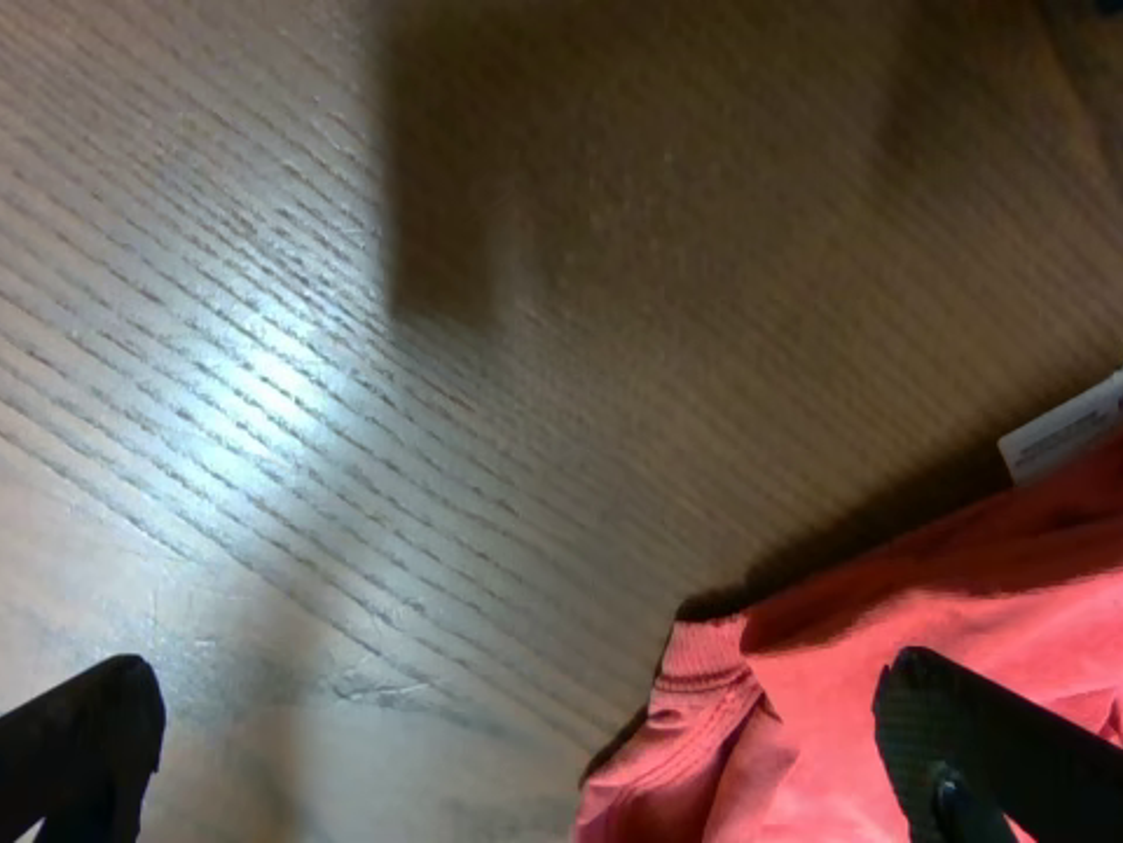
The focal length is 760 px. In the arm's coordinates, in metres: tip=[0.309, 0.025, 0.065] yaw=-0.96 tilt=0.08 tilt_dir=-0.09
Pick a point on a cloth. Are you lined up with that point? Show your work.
Cloth: at (1079, 586)
Spot straight below the gripper: (497, 442)
Offset right in the picture ≈ 0.116 m
Offset up in the picture ≈ -0.020 m
Picture right, in the arm's axes = (cos(yaw), sin(yaw)) = (cos(-0.96), sin(-0.96)) = (0.574, -0.819)
Picture up, in the arm's axes = (-sin(yaw), cos(yaw)) = (0.819, 0.574)
Move = offset right × picture right + offset up × picture up = 0.116 × (0.574, -0.819) + (-0.020) × (0.819, 0.574) = (0.050, -0.106) m
New position = tip + move = (0.309, 0.025) + (0.050, -0.106) = (0.359, -0.081) m
Distance to move = √(0.050² + (-0.106)²) = 0.117 m
Lined up (within 0.02 m)? 0.117 ≥ 0.02, so no
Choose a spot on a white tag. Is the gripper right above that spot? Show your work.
White tag: at (1037, 448)
Spot straight below the gripper: (497, 442)
Offset right in the picture ≈ 0.123 m
Offset up in the picture ≈ -0.003 m
Picture right, in the arm's axes = (cos(yaw), sin(yaw)) = (cos(-0.96), sin(-0.96)) = (0.574, -0.819)
Picture up, in the arm's axes = (-sin(yaw), cos(yaw)) = (0.819, 0.574)
Move = offset right × picture right + offset up × picture up = 0.123 × (0.574, -0.819) + (-0.003) × (0.819, 0.574) = (0.068, -0.102) m
New position = tip + move = (0.309, 0.025) + (0.068, -0.102) = (0.377, -0.077) m
Distance to move = √(0.068² + (-0.102)²) = 0.123 m
Lined up (within 0.02 m)? 0.123 ≥ 0.02, so no
